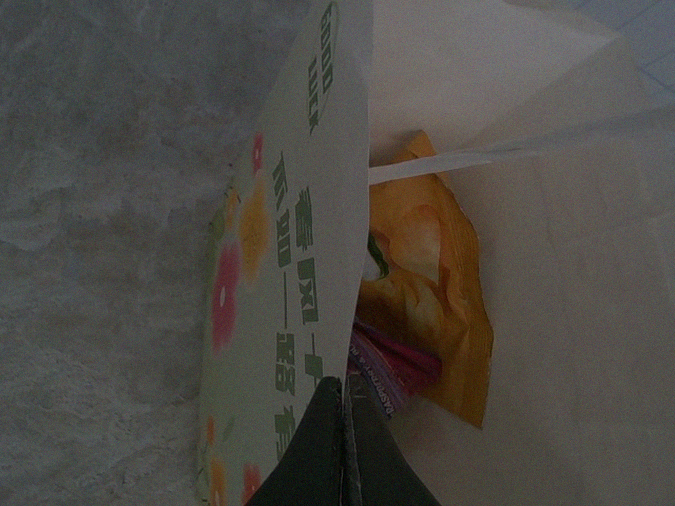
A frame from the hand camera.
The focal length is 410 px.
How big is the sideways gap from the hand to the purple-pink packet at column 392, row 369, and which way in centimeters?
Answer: right by 2.8 cm
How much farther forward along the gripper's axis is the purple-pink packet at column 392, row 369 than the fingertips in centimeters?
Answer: 9.4 cm
